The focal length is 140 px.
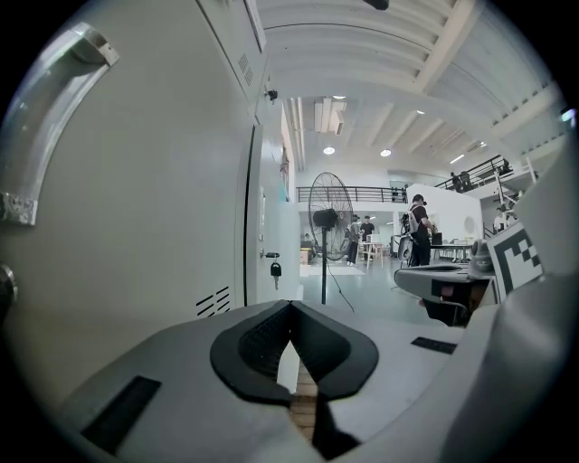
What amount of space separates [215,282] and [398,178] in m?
7.74

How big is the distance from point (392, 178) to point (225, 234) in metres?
7.50

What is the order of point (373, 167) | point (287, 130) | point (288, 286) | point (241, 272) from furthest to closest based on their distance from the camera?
point (373, 167) → point (287, 130) → point (288, 286) → point (241, 272)

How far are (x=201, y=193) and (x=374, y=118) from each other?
19.930 feet

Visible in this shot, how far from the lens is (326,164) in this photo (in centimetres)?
579.4

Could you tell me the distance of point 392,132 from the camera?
3923 mm

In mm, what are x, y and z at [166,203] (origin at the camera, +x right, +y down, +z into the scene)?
(-98, -23, 86)

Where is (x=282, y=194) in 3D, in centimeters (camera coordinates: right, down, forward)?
(-3.1, -16.1, 58.4)

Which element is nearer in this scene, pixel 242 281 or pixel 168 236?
pixel 168 236

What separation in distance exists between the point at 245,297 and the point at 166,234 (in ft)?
0.61

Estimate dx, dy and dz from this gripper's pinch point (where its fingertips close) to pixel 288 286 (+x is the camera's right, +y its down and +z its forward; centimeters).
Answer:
(-1.5, 17.4, 43.3)

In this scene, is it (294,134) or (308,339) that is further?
(294,134)

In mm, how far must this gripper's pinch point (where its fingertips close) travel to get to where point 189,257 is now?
107

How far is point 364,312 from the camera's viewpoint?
1441mm

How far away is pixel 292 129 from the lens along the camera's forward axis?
13.580 feet

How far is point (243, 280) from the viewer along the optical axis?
0.748 ft

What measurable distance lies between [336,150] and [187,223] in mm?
6804

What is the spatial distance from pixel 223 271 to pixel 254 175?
0.18m

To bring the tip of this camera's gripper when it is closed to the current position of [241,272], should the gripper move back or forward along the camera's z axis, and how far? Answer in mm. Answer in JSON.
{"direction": "forward", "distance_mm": 110}

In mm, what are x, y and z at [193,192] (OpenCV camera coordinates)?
(-94, -39, 114)

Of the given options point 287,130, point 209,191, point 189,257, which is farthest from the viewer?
point 287,130

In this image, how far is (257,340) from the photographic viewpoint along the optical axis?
66mm

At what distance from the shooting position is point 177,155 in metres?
0.09

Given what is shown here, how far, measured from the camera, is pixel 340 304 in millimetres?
1715

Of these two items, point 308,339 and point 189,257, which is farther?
point 189,257

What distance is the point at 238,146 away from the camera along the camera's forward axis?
0.20 metres

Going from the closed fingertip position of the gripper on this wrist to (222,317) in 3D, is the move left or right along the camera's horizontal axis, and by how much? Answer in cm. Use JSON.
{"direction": "left", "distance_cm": 5.1}
